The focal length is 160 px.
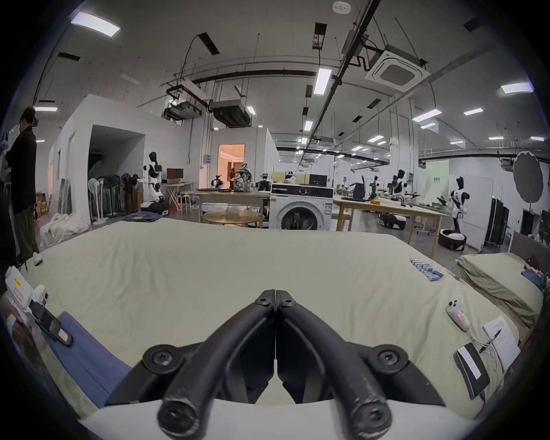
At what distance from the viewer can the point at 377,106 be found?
5702mm

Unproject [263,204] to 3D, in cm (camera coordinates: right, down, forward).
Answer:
(-12.6, -17.4, 176.8)

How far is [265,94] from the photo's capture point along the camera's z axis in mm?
6311

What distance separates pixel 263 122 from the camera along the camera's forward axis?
7984 millimetres

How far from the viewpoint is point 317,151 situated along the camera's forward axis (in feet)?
25.137

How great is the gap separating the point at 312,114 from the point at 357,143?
292.6 cm

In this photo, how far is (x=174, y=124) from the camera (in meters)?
4.678

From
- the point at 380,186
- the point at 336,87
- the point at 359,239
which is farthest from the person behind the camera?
the point at 380,186

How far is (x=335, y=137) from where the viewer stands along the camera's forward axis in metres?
7.884

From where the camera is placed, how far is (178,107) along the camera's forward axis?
4.091m

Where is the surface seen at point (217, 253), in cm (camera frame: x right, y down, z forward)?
(-23.8, 13.8, 64.1)

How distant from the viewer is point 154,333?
0.227 meters

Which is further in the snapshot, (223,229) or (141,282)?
(223,229)

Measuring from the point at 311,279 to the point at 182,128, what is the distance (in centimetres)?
707.4

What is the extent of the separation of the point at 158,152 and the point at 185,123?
77.07 inches

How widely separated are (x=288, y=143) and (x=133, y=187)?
7.501 metres

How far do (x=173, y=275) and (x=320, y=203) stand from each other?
1.316 meters

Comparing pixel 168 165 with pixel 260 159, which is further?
pixel 260 159

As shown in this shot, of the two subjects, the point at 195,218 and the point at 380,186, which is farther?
the point at 380,186

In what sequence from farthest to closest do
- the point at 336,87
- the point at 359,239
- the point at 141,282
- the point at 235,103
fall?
1. the point at 235,103
2. the point at 336,87
3. the point at 359,239
4. the point at 141,282

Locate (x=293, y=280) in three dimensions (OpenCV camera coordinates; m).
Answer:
(0.059, 0.192, 0.496)

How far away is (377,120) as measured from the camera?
5.839 meters

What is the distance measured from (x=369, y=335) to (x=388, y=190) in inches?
233.29
